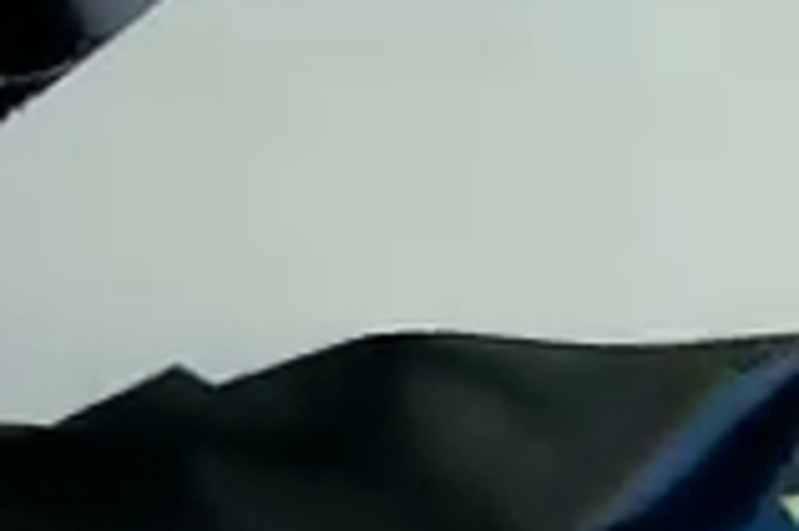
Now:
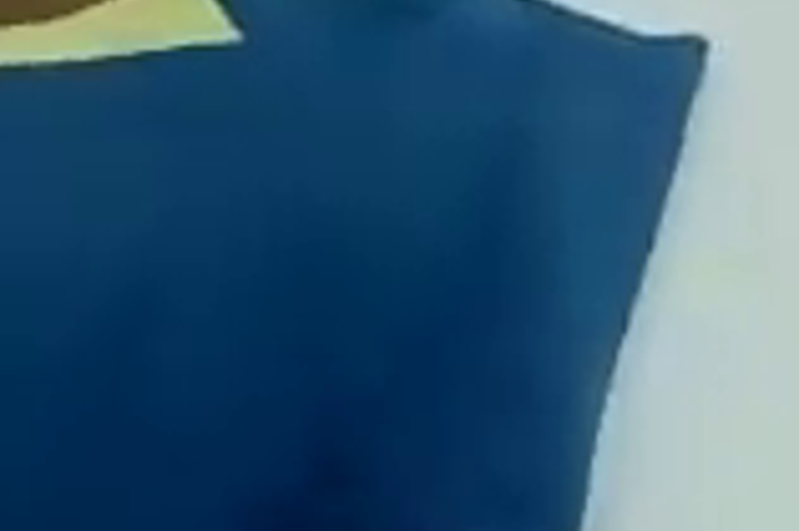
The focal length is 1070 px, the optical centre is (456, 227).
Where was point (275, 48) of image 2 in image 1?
out of view
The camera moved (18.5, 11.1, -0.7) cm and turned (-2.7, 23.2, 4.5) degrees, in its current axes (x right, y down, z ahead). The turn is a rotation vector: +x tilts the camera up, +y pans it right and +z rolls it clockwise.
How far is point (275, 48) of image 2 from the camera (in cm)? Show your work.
Match in image 1: out of view, so can't triangulate
Depth ~ 21.4 cm
